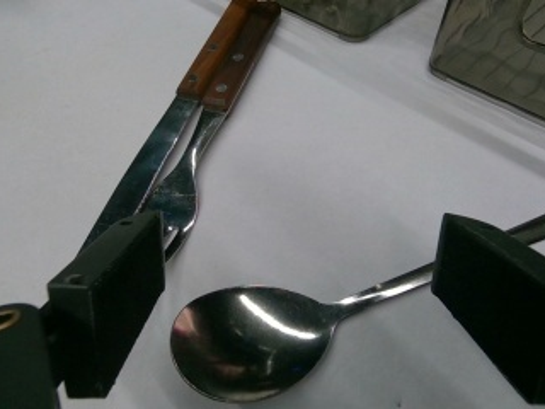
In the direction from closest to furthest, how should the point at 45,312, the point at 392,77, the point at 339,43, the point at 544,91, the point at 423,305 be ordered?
1. the point at 45,312
2. the point at 423,305
3. the point at 544,91
4. the point at 392,77
5. the point at 339,43

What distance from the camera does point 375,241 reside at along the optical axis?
0.14 m

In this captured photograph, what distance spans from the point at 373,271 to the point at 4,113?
0.669ft

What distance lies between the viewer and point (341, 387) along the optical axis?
0.360 feet

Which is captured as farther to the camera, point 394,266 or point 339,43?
point 339,43

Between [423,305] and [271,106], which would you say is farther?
[271,106]

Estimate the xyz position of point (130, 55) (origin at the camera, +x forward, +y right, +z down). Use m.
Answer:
(0.220, -0.086, -0.090)

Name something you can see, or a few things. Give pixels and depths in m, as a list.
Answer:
- steel spoon [259, 336]: 0.107 m

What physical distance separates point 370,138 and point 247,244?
0.08m

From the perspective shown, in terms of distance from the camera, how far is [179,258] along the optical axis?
13.8 centimetres

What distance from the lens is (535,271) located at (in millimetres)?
67

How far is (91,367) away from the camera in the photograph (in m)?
0.06

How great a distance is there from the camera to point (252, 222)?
146mm

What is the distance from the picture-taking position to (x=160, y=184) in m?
0.15

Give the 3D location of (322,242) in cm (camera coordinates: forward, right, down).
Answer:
(13.9, 1.9, 1.4)

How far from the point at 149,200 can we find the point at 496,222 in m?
0.14

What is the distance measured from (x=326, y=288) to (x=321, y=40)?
156mm

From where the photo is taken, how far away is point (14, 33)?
24.4 cm
